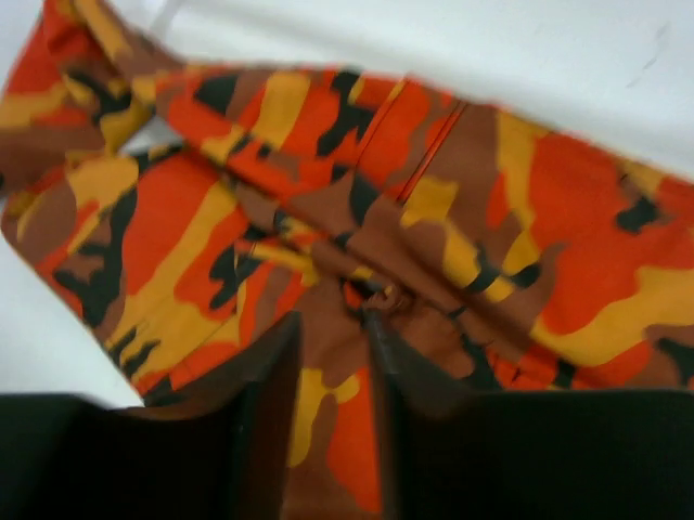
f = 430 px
Estimate the distance from the camera to the cloth @ x=325, y=217. In centimeters, please. Answer "unknown" if you can't see it. 31.5 centimetres.
distance from camera to pixel x=242, y=189? In centimeters, please. Maybe 35.6 centimetres.
